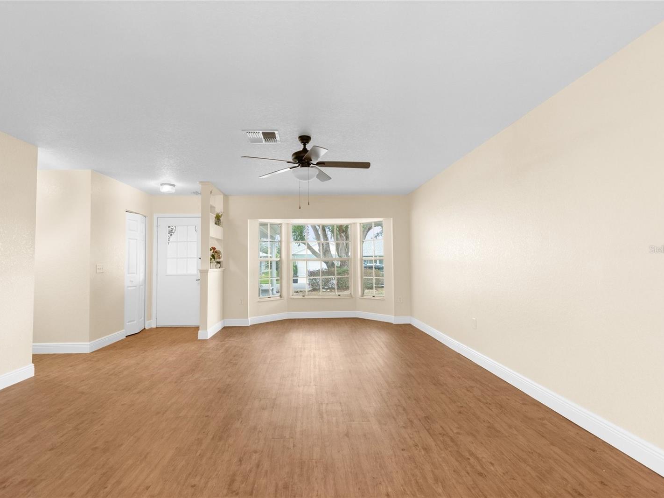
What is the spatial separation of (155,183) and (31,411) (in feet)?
12.3

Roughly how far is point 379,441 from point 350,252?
560 cm

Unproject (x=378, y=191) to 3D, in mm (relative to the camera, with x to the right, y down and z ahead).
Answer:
(866, -1077, 6741)

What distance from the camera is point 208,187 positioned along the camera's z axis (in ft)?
18.9

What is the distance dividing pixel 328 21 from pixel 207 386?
3306 mm

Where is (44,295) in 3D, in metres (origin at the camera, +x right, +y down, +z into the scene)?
(-3.92, 0.64, 4.70)

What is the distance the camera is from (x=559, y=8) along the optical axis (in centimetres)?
194

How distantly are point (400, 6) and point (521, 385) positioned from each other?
10.8 ft

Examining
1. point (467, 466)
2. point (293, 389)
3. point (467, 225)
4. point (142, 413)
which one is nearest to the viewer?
point (467, 466)

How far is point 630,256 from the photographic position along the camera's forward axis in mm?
2325

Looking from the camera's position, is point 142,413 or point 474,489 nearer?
point 474,489

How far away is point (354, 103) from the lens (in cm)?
300

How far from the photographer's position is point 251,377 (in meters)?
3.81

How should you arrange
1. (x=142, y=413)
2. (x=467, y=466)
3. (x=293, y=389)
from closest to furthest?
(x=467, y=466) < (x=142, y=413) < (x=293, y=389)

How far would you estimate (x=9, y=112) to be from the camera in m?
3.01

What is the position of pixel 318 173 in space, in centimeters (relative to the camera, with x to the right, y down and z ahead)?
(-15, -84, 398)

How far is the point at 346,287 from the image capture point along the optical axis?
7.93 m

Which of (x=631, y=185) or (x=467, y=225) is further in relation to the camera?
(x=467, y=225)

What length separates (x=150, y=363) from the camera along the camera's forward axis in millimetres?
4341

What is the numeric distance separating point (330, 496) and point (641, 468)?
185 cm

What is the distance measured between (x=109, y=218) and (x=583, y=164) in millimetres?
5879

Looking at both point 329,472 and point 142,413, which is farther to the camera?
point 142,413

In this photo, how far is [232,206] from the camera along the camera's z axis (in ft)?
22.6
